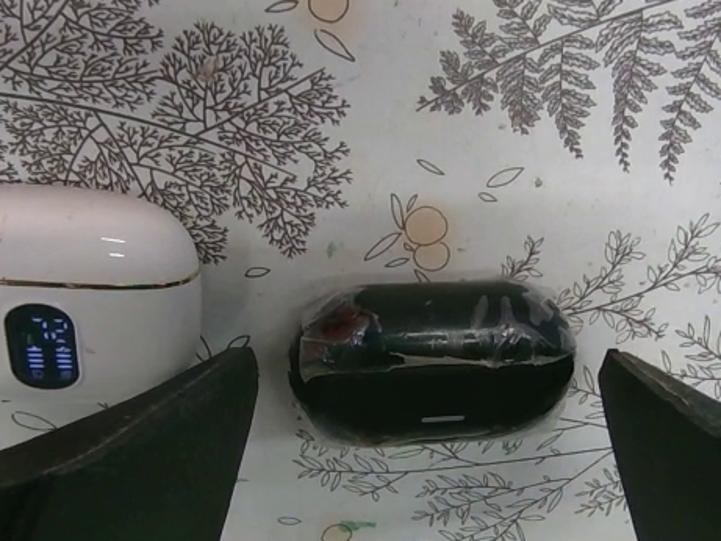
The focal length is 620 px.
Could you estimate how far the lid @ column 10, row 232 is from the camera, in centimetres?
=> 11.1 cm
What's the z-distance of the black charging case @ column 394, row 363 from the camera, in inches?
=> 5.1 in
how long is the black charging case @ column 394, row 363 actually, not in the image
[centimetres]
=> 6.3 cm
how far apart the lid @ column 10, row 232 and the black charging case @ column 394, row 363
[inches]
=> 3.0 in
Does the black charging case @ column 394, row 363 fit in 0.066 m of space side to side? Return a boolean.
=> true
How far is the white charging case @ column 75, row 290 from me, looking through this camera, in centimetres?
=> 11.5 cm
